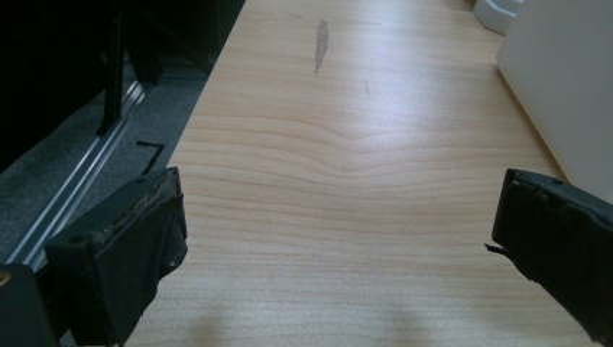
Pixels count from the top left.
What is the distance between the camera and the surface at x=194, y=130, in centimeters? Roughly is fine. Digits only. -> 17
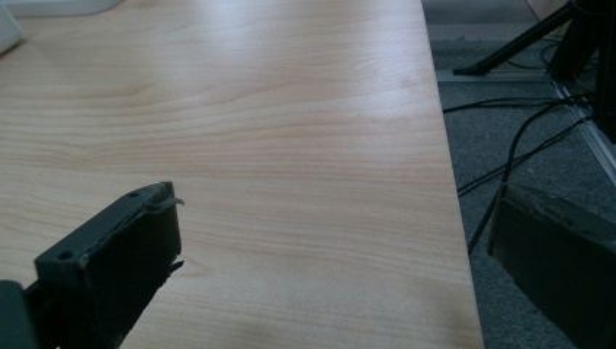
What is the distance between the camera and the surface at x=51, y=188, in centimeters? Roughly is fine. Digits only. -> 17
